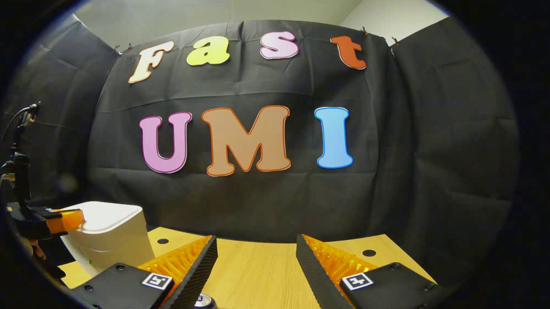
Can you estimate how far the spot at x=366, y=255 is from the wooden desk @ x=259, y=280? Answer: 387 mm
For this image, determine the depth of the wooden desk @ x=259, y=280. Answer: 380 mm
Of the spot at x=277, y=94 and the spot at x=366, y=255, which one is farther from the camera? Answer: The spot at x=277, y=94
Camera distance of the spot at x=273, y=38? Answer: 748 mm
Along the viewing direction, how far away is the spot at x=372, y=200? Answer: 692 mm
